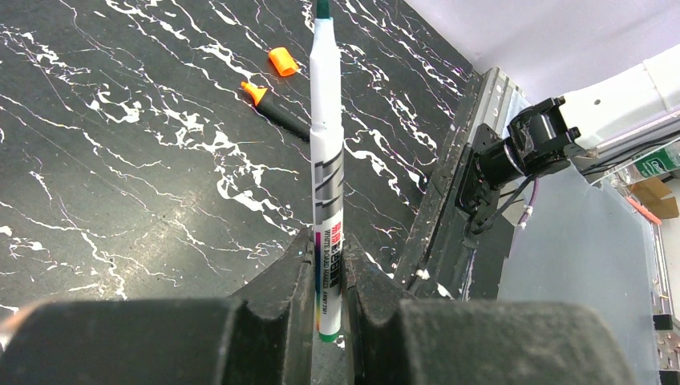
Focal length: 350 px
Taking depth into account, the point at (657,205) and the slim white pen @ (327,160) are 3022mm apart.
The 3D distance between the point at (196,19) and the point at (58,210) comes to 259mm.
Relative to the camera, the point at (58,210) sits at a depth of 266mm.
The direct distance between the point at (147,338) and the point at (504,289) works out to 527mm.
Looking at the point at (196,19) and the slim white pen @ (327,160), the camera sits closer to the slim white pen @ (327,160).
